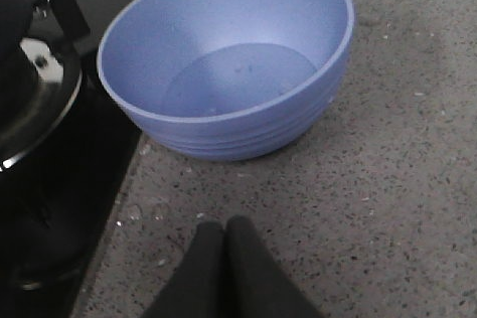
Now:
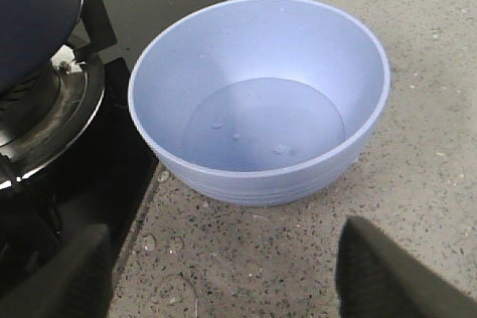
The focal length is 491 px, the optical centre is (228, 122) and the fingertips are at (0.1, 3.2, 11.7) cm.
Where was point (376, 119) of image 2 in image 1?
[345, 49]
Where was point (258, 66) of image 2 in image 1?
[231, 34]
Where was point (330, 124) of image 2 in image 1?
[303, 73]
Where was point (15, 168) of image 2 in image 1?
out of view
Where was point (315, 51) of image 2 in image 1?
[283, 9]
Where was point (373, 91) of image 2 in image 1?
[340, 30]
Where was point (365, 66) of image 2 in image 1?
[330, 12]
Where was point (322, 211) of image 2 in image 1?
[305, 162]
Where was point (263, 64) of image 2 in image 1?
[235, 31]
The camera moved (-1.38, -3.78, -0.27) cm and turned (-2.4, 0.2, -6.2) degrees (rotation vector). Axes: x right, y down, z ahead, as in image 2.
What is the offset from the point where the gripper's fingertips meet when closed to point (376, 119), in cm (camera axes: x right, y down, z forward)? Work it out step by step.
Match in image 1: (345, 49)
Lens distortion: small
Corrected for the turn = (345, 49) rotated by (2.4, -0.2, 6.2) degrees = (352, 41)
Parallax in y = 41 − 119 = -78 px
Pixels from centre = 41 − 122 = -81 px
Depth = (focal length × move down − pixels from centre × move ahead) / parallax = (491 × (-3.78) − (-81) × (-0.27)) / (-78) = (-1855.98 − 21.87) / (-78) = -1877.85 / (-78) = 24.1 cm
Right of the camera = (x − centre x) × depth / focal length = (376 − 228) × 24.1 / 491 = 7.3 cm
Down from the camera = (y − centre y) × depth / focal length = (119 − 122) × 24.1 / 491 = -0.1 cm
Offset = (right, down, depth) − fingertips = (7.3, -0.1, 24.1) − (0.1, 3.2, 11.7) = (7.2, -3.3, 12.4) cm
If I closed now, would that point be between the fingertips? no
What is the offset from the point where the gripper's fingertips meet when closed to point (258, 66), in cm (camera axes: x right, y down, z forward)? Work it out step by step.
Match in image 1: (231, 34)
Lens distortion: small
Corrected for the turn = (231, 34) rotated by (2.4, -0.2, 6.2) degrees = (240, 13)
Parallax in y = 13 − 66 = -53 px
Pixels from centre = 13 − 122 = -109 px
Depth = (focal length × move down − pixels from centre × move ahead) / parallax = (491 × (-3.78) − (-109) × (-0.27)) / (-53) = (-1855.98 − 29.43) / (-53) = -1885.41 / (-53) = 35.6 cm
Right of the camera = (x − centre x) × depth / focal length = (258 − 228) × 35.6 / 491 = 2.2 cm
Down from the camera = (y − centre y) × depth / focal length = (66 − 122) × 35.6 / 491 = -4.1 cm
Offset = (right, down, depth) − fingertips = (2.2, -4.1, 35.6) − (0.1, 3.2, 11.7) = (2.1, -7.3, 23.9) cm
If I closed now, would that point be between the fingertips? no
